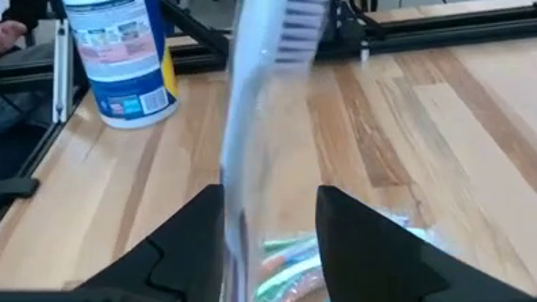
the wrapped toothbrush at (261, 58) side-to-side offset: Left 0.4 cm
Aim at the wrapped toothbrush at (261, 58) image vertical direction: Up
